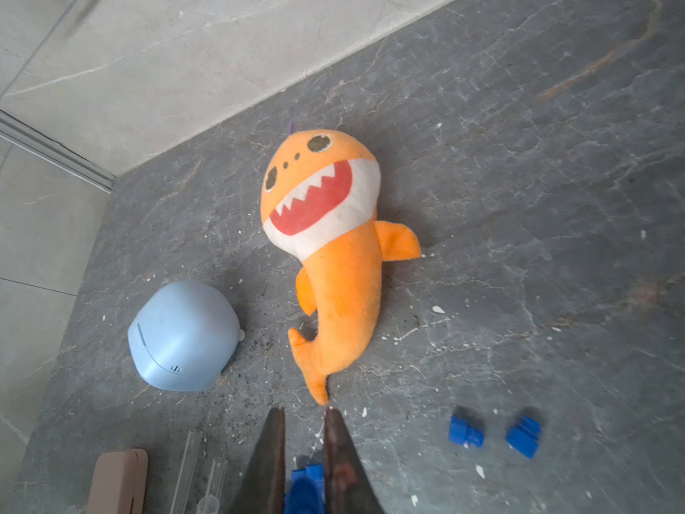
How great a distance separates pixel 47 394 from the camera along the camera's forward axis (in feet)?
1.573

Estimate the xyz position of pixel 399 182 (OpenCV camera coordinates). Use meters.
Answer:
(0.056, -0.072, 0.306)

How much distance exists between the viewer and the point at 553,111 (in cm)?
26.5

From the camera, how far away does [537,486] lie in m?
0.195

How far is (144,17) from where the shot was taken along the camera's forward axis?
0.381 meters

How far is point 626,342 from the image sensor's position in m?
0.201

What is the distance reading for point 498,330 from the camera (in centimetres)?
22.9

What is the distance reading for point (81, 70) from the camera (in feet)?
1.454

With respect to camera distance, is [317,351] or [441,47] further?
[441,47]

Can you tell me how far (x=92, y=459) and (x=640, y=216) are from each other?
2.143ft

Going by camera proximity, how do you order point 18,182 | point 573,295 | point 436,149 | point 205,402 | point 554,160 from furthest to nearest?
point 18,182 > point 205,402 > point 436,149 > point 554,160 > point 573,295

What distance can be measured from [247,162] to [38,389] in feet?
2.049

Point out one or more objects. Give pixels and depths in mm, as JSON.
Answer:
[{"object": "stopper", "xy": [305, 485], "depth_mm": 67}]

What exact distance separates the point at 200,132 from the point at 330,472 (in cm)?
60.3

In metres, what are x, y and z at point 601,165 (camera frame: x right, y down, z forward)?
(0.189, -0.063, 0.238)

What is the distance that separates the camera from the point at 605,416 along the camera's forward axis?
0.194 metres

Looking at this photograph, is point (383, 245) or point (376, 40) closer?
point (383, 245)

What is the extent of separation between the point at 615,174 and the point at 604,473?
0.602 feet
